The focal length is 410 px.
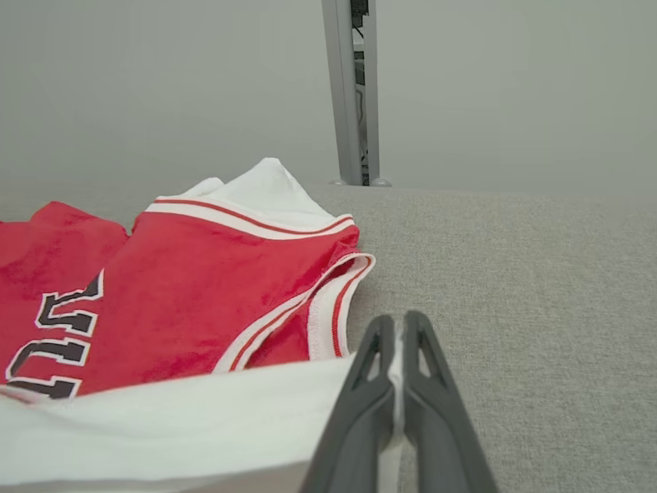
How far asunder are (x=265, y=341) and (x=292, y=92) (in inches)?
20.19

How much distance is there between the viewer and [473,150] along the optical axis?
0.62 m

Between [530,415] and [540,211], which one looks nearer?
[530,415]

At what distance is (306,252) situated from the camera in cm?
26.2

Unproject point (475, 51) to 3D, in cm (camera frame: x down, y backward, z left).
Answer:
(-26.4, -55.6, -19.9)

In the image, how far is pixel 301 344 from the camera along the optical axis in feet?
0.66

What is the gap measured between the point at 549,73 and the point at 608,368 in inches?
19.59

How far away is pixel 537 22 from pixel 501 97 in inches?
3.86

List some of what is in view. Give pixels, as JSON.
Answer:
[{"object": "white sleeve", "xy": [134, 439]}]

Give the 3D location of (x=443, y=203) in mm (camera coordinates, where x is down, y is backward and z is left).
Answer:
(-38, -350, -99)

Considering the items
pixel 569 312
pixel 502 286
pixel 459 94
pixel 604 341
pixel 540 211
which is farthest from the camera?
pixel 459 94

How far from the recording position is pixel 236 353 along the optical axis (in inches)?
7.76

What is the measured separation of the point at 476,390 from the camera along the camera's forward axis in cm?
17.8

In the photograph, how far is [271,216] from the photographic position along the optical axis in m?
0.29

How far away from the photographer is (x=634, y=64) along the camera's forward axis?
51.1 centimetres

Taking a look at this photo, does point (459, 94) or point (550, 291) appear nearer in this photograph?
point (550, 291)

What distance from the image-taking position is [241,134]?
68.8 centimetres

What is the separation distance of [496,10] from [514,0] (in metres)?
0.02
